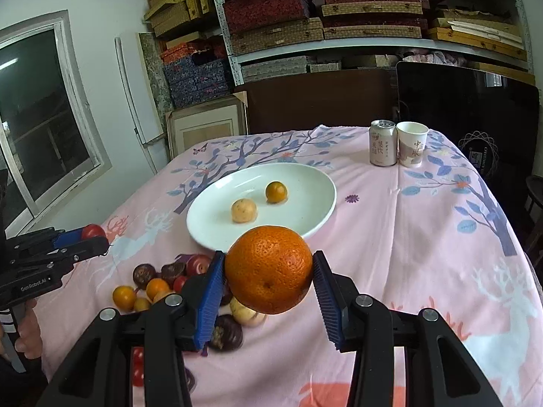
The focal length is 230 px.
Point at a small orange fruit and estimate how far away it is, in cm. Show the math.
Position in the image: (269, 261)
Endpoints: (224, 270), (312, 270)
Size in pixels = 312 - 224 = 88 px
True size: about 4.2 cm
Depth = focal length * true size / size in pixels = 230 * 4.2 / 88 = 11.0 cm
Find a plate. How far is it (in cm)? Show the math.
Position in the image: (309, 205)
Endpoints: (186, 219), (335, 191)
Size in pixels = sqrt((335 - 186)^2 + (219 - 191)^2) = 152 px
True size: about 25.3 cm
Depth = focal length * true size / size in pixels = 230 * 25.3 / 152 = 38.3 cm
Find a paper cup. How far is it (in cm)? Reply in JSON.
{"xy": [411, 132], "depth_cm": 37.8}
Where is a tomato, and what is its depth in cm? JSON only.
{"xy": [90, 231], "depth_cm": 18.0}
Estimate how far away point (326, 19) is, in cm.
92.3
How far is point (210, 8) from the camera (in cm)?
107.7
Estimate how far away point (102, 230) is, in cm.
18.6
